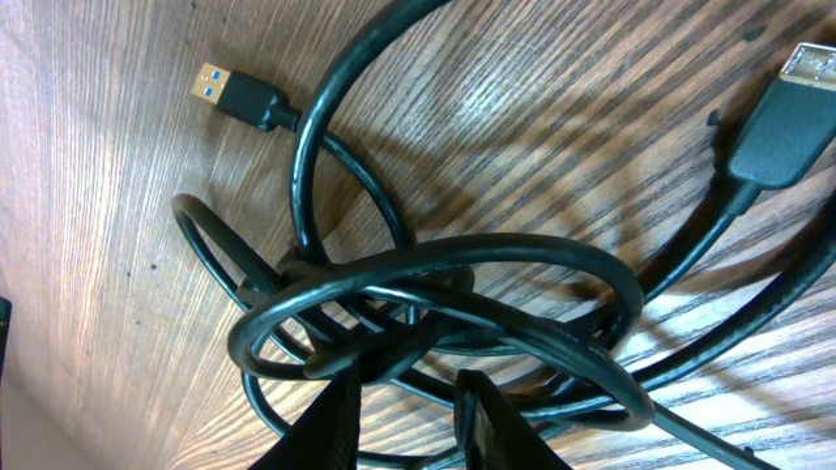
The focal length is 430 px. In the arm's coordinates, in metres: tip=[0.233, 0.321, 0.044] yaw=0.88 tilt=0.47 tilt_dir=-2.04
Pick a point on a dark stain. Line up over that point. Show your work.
Dark stain: at (750, 37)
Spot straight below the gripper: (489, 267)
Gap right in the picture ≈ 0.047 m
Gap up in the picture ≈ 0.070 m
Picture right, in the arm's axes = (cos(yaw), sin(yaw)) = (cos(0.88), sin(0.88)) = (0.637, 0.771)
Picture up, in the arm's axes = (-sin(yaw), cos(yaw)) = (-0.771, 0.637)
Move = gap right × picture right + gap up × picture up = 0.047 × (0.637, 0.771) + 0.070 × (-0.771, 0.637) = (-0.024, 0.081) m
New position = tip + move = (0.233, 0.321) + (-0.024, 0.081) = (0.209, 0.402) m
Distance to move = √((-0.024)² + 0.081²) = 0.084 m
Lined up to begin with (within 0.02 m)? 0.084 ≥ 0.02, so no
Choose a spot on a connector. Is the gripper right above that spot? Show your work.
Connector: at (248, 98)
Spot straight below the gripper: (489, 267)
Gap right in the picture ≈ -0.083 m
Gap up in the picture ≈ 0.047 m
Picture right, in the arm's axes = (cos(yaw), sin(yaw)) = (cos(0.88), sin(0.88)) = (0.637, 0.771)
Picture up, in the arm's axes = (-sin(yaw), cos(yaw)) = (-0.771, 0.637)
Move = gap right × picture right + gap up × picture up = -0.083 × (0.637, 0.771) + 0.047 × (-0.771, 0.637) = (-0.089, -0.034) m
New position = tip + move = (0.233, 0.321) + (-0.089, -0.034) = (0.144, 0.287) m
Distance to move = √((-0.089)² + (-0.034)²) = 0.095 m
Lined up (within 0.02 m)? 0.095 ≥ 0.02, so no
